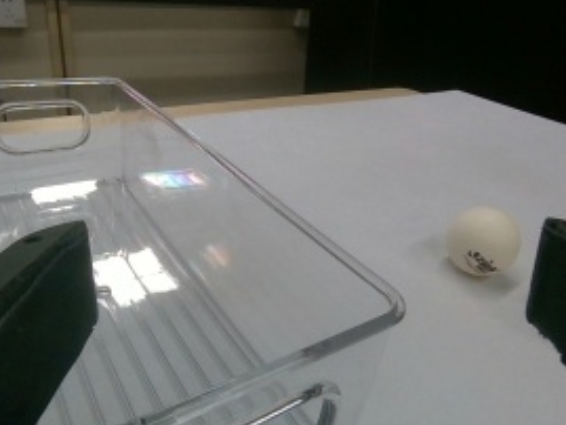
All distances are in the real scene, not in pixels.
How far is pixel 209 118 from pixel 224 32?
1332 millimetres

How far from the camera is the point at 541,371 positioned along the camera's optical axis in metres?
0.215

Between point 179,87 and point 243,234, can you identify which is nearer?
point 243,234

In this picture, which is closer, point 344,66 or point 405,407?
point 405,407

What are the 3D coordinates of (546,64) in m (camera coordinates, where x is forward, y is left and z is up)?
(0.942, -0.534, 0.302)

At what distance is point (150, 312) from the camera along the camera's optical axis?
0.708ft

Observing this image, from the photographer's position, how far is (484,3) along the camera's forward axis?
1.051 m

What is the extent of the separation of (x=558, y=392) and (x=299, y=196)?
19.7 cm

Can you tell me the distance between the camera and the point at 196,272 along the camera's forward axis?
24.6 cm

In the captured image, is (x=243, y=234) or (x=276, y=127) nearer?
(x=243, y=234)

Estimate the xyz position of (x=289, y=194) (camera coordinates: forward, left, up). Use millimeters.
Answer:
(342, -4, 13)

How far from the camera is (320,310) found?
6.13 inches

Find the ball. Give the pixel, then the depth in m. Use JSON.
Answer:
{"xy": [482, 240], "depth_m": 0.252}

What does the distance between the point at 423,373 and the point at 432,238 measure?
0.124 m

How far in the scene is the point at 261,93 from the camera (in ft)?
6.192

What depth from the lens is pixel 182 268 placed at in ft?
0.811

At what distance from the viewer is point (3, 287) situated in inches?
2.42

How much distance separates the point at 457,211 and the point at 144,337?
251 mm
